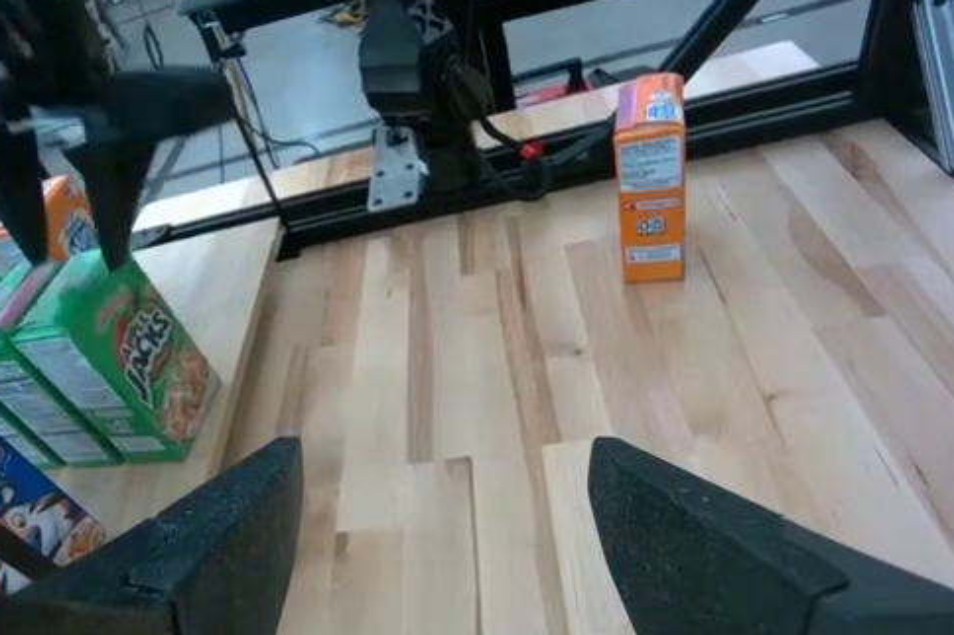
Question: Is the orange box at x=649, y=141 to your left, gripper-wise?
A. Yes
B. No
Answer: B.

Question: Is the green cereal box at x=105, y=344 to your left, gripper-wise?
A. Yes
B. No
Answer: A.

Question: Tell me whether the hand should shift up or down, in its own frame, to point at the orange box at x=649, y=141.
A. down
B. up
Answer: B.

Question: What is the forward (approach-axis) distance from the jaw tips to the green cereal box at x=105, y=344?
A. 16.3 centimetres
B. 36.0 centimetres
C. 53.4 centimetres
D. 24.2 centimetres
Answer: D.

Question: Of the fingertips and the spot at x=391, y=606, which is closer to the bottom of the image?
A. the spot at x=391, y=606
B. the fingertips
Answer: A.

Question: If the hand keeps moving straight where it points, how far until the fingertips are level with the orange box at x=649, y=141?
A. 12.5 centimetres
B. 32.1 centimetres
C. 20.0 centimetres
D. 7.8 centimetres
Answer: B.

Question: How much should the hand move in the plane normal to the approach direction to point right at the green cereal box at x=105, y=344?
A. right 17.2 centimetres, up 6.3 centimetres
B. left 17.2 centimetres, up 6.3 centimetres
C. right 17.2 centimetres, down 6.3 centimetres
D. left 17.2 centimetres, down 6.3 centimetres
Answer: D.

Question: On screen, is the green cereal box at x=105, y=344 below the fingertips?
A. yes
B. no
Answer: B.

